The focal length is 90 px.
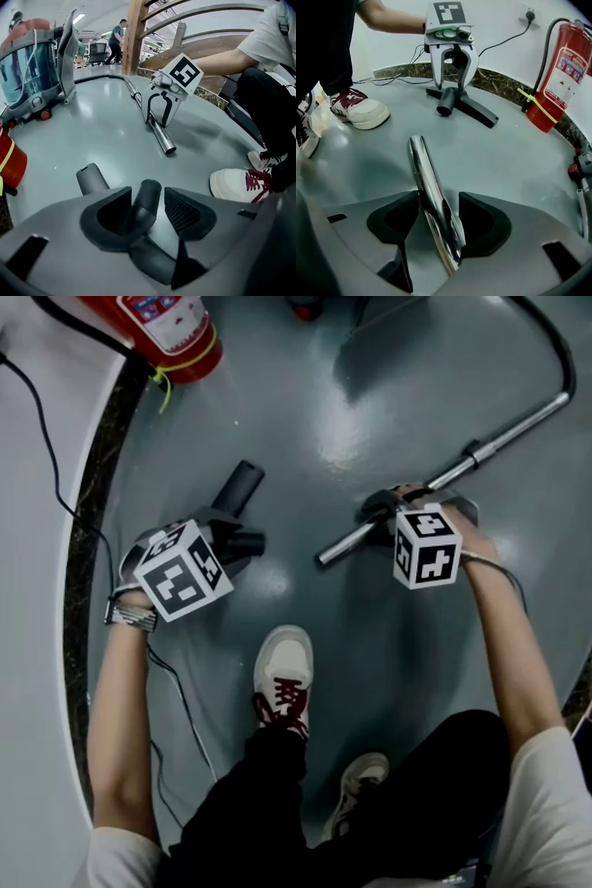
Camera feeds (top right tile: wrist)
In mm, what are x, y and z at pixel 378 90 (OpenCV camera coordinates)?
(-369, -336, 372)

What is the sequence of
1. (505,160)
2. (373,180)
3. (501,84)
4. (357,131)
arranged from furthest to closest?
(501,84) > (357,131) > (505,160) > (373,180)

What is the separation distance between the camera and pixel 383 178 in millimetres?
128

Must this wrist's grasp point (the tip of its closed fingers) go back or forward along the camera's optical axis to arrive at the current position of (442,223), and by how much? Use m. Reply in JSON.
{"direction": "back", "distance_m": 0.027}

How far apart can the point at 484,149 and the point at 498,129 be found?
0.09 metres

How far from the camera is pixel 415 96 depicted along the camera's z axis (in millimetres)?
301

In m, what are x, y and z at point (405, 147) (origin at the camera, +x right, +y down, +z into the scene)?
(-0.078, -0.001, 0.166)

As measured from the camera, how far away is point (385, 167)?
0.457 feet

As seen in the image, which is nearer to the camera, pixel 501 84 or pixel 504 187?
pixel 504 187

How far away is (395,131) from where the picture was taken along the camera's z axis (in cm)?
19.0

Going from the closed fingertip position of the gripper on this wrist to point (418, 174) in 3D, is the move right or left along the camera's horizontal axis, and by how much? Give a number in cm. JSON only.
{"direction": "left", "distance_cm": 1.9}

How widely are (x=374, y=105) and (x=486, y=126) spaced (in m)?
0.31

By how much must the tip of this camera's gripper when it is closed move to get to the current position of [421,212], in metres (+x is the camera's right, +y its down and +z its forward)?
(-0.020, 0.045, 0.008)

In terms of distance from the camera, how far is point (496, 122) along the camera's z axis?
23.0 cm

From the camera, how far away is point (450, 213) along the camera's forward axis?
0.287ft

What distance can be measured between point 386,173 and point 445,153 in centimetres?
11.5

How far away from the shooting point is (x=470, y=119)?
0.750 ft

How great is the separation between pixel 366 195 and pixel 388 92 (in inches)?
17.95

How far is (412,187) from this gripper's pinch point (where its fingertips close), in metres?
0.04

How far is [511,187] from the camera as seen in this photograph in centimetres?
13.0

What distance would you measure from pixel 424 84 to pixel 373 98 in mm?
265

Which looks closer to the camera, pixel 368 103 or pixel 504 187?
pixel 504 187

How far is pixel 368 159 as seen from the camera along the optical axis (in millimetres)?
144

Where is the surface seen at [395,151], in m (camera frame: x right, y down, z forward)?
(-0.097, 0.006, 0.160)

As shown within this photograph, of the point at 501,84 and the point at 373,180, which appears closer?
the point at 373,180

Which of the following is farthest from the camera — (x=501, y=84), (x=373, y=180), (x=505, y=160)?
(x=501, y=84)

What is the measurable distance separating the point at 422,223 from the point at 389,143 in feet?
0.54
